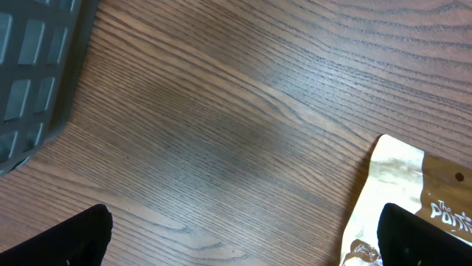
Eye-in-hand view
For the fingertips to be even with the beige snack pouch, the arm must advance 11.0 centimetres.
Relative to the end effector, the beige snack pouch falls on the right.
